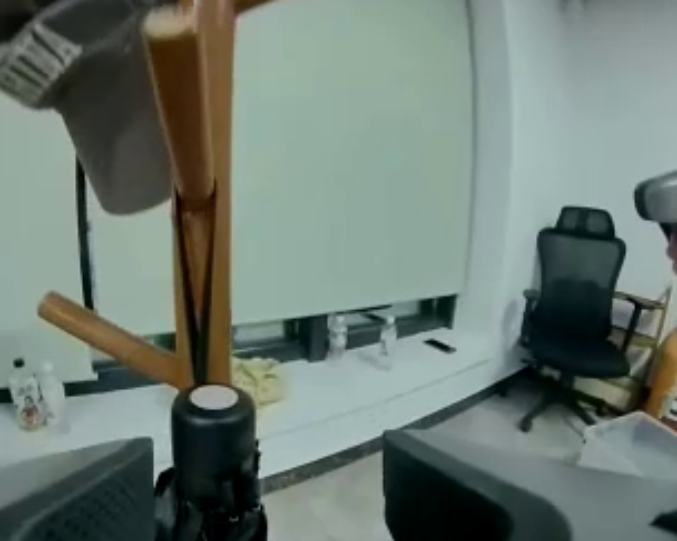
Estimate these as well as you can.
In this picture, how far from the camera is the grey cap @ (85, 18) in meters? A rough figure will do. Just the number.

0.1

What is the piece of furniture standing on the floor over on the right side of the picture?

A black office chair

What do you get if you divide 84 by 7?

Twelve

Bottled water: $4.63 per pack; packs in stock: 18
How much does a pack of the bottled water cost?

A pack of the bottled water costs $4.63.

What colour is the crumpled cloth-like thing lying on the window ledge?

The crumpled thing on the ledge is yellow.

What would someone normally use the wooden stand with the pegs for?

It is normally used for hanging up things like coats and hats.

